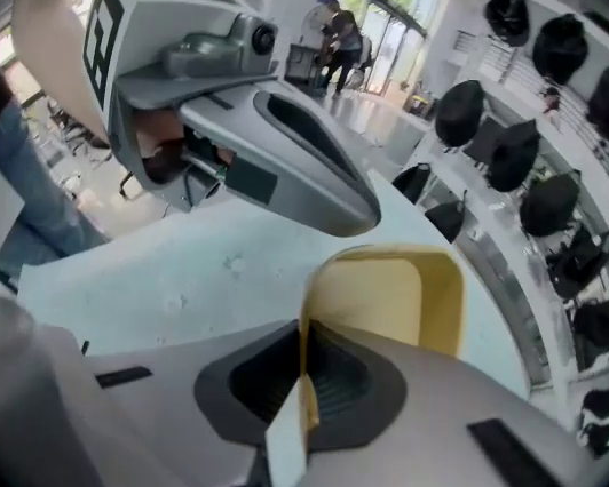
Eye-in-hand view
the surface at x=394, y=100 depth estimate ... 143 in
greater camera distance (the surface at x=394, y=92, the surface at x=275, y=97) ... the surface at x=394, y=92
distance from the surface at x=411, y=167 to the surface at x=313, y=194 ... 29 in
